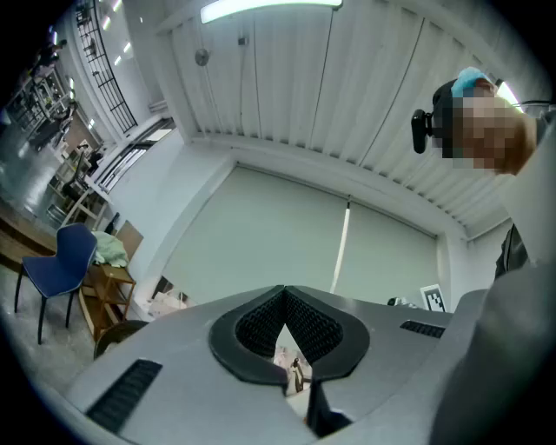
Prompt: Nearer to camera: the surface at [372, 204], or the surface at [380, 283]?
(A) the surface at [380, 283]
(B) the surface at [372, 204]
Response: (A) the surface at [380, 283]

Prompt: i need the depth for the surface at [235, 224]
(A) 10ft
(B) 5ft
Response: (B) 5ft

Prompt: Now determine: the surface at [298, 198] or the surface at [339, 253], which is farther from the camera?
(A) the surface at [298, 198]
(B) the surface at [339, 253]
Response: (A) the surface at [298, 198]

Prompt: Distance of the surface at [216, 217] from camera < 3ft?
(A) No
(B) Yes
Response: (A) No

Prompt: Tell me the distance from the camera to the surface at [364, 163].
(A) 5ft
(B) 9ft
Response: (A) 5ft

Prompt: dist the surface at [235, 224] to the surface at [298, 198]?
(A) 11ft
(B) 6ft
(C) 3ft
(D) 24ft
Response: (C) 3ft

